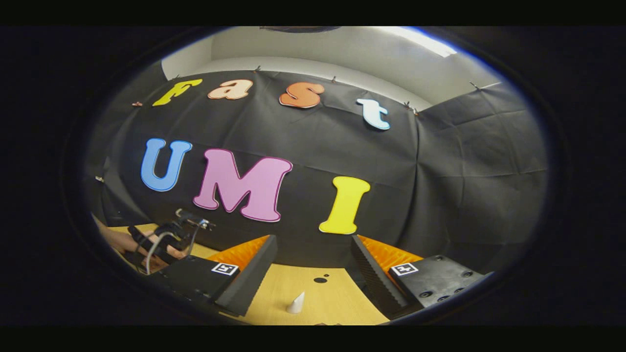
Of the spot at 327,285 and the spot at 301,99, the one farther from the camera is the spot at 301,99.
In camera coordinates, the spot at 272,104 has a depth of 537 mm.
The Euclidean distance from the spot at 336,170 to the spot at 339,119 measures 274 mm.
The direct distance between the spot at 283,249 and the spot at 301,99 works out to 758 mm.
